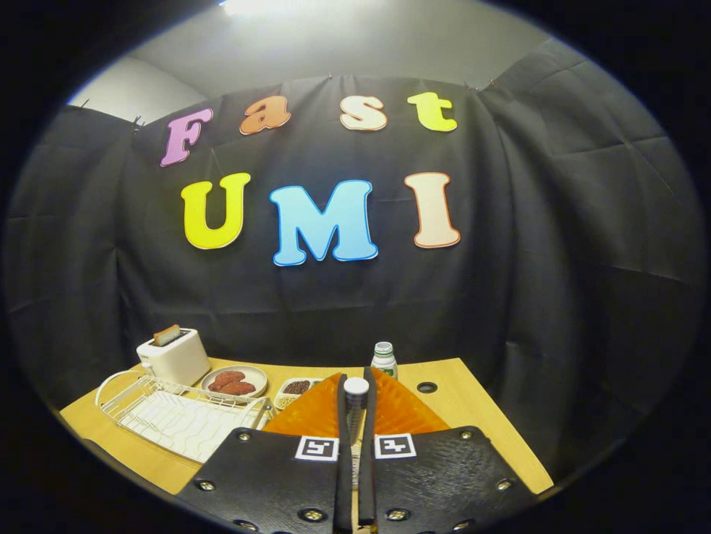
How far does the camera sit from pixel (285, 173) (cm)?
approximately 74.0 cm

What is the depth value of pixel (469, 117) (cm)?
approximately 72.6 cm

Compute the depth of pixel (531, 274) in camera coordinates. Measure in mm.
approximately 645 mm

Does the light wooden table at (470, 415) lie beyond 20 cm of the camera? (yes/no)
yes

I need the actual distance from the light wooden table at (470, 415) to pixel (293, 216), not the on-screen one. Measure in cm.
approximately 80.1 cm

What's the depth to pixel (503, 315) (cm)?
approximately 74.6 cm

